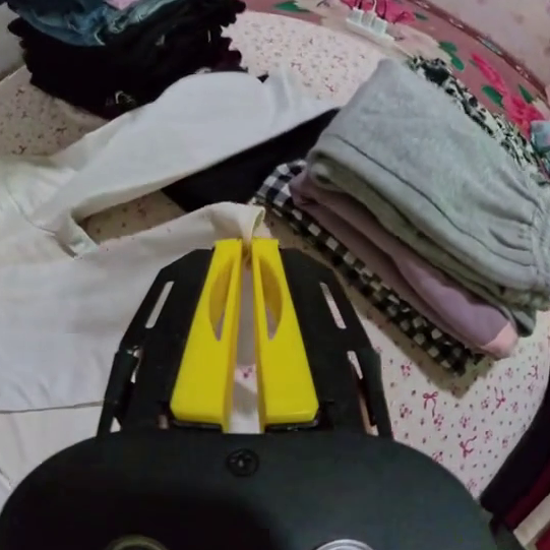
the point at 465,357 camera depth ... 376 millimeters
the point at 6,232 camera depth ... 340 millimeters
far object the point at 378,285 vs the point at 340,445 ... the point at 378,285
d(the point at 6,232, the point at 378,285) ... 600 millimeters
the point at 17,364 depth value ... 283 millimeters
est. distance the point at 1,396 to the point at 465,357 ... 668 millimeters
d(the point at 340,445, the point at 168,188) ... 411 millimeters
